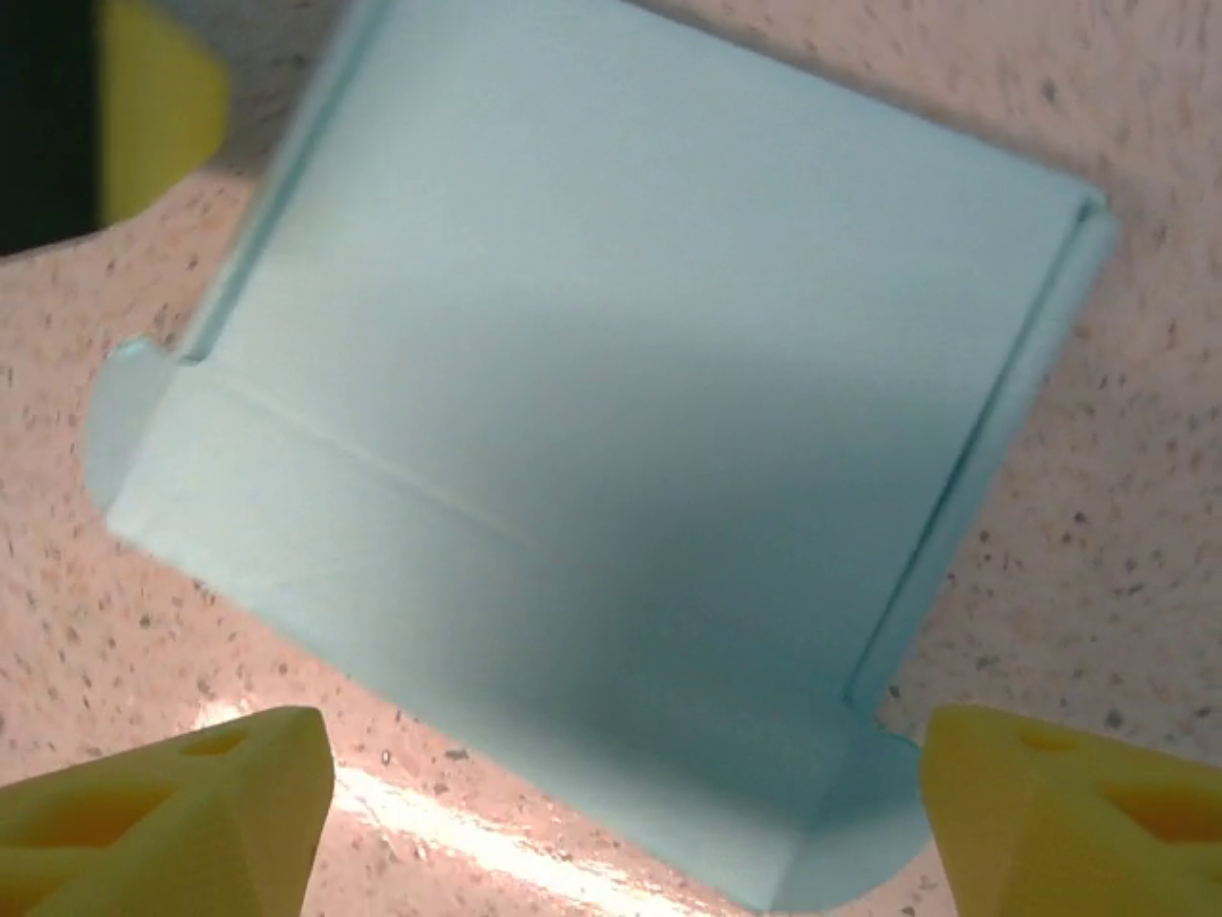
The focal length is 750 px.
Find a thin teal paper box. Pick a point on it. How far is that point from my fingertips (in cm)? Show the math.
Where the fingertips would meet: at (624, 744), depth ≈ 9.3 cm
Thin teal paper box: at (592, 400), depth ≈ 14.1 cm
Ahead = object depth − fingertip depth = 14.1 − 9.3 = 4.8 cm
Right of the fingertips ≈ -0.5 cm
Down from the fingertips ≈ -4.7 cm
Straight-line distance = √(ahead² + right² + down²) = √(4.8² + (-0.5)² + (-4.7)²) = 6.7 cm
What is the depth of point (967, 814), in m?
0.08
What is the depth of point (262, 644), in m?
0.19
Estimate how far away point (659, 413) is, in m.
0.14
